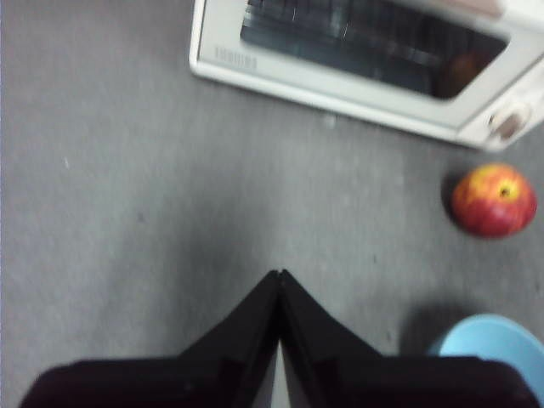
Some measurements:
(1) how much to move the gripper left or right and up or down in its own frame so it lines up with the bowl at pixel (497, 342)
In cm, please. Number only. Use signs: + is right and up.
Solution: [18.3, -15.1]
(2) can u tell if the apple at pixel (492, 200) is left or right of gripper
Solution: right
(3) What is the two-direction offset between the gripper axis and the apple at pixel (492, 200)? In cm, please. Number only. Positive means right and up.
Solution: [21.1, -6.0]
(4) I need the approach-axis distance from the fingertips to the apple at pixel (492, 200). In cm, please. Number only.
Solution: 25.7
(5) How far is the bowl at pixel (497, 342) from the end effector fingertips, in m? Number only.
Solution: 0.286
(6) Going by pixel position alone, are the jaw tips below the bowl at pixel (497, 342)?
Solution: no
